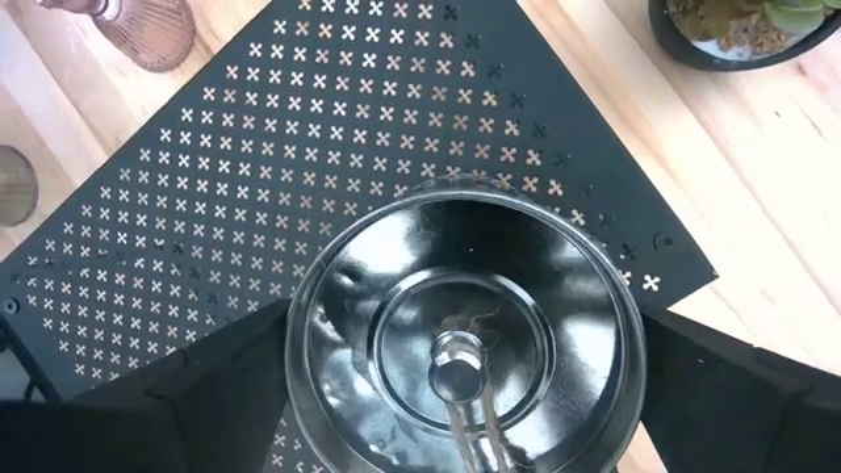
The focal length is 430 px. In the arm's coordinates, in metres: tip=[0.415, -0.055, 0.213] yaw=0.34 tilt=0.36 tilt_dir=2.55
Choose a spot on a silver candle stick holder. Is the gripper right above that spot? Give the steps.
Silver candle stick holder: at (467, 344)
Where the gripper would land: (457, 310)
Gap right in the picture ≈ 0.004 m
Gap up in the picture ≈ -0.003 m
Picture right, in the arm's axes = (cos(yaw), sin(yaw)) = (cos(0.34), sin(0.34)) = (0.943, 0.333)
Picture up, in the arm's axes = (-sin(yaw), cos(yaw)) = (-0.333, 0.943)
Move = gap right × picture right + gap up × picture up = 0.004 × (0.943, 0.333) + (-0.003) × (-0.333, 0.943) = (0.005, -0.001) m
Goal = tip + move = (0.415, -0.055) + (0.005, -0.001) = (0.420, -0.056) m
Length of the move = √(0.005² + (-0.001)²) = 0.005 m
Lined up (within 0.02 m)? 0.005 < 0.02, so yes
